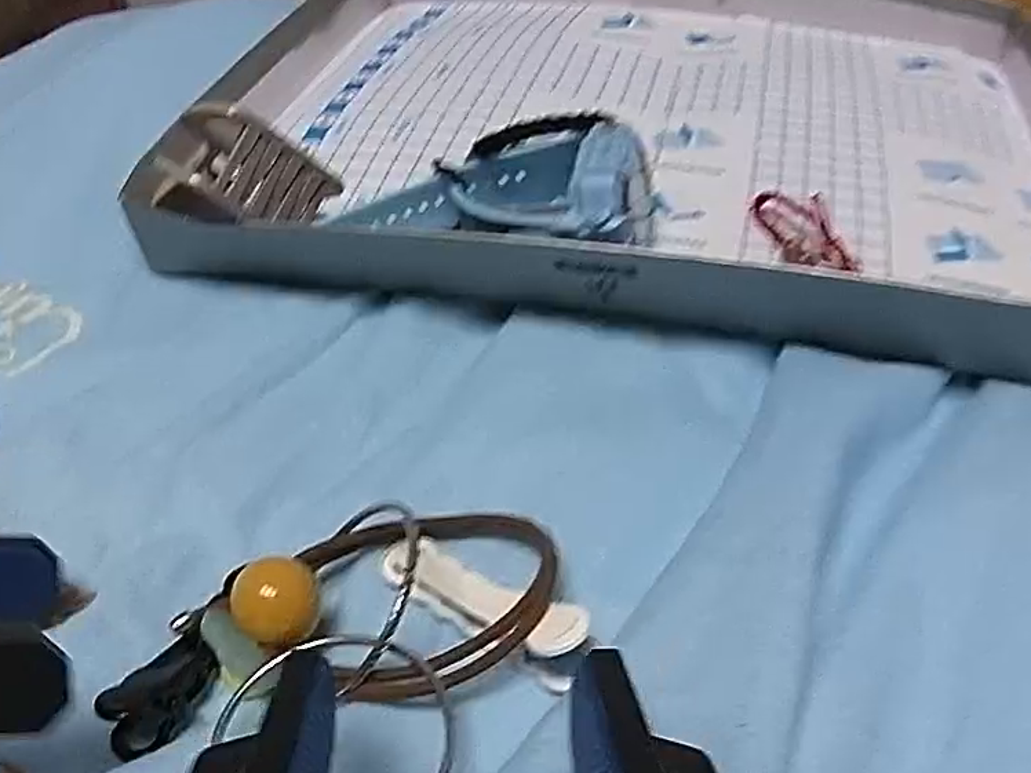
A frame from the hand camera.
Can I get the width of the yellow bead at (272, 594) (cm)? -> 1.8cm
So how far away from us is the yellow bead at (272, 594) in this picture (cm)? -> 15.8cm
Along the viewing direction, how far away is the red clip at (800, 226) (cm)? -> 25.7cm
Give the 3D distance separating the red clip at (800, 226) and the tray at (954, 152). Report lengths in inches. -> 3.6in
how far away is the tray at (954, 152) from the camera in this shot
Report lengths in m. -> 0.272m
